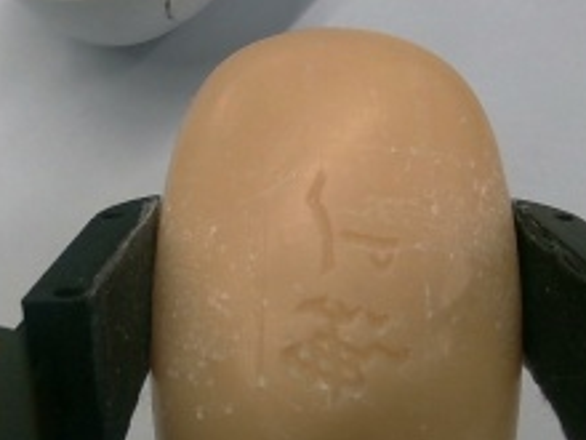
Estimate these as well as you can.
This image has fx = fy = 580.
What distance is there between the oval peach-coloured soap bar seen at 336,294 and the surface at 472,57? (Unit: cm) approx 16.2 cm
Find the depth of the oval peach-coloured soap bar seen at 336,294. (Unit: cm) It's about 7.9 cm away.
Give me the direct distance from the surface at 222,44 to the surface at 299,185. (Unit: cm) About 14.5 cm, straight-line.
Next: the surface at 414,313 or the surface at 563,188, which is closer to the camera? The surface at 414,313 is closer.
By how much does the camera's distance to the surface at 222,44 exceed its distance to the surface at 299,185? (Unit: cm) Depth difference is 13.0 cm.
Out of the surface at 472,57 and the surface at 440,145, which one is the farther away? The surface at 472,57 is deeper.
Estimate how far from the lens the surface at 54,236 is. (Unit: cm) Roughly 19.5 cm.
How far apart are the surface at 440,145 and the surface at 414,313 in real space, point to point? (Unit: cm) roughly 2.8 cm
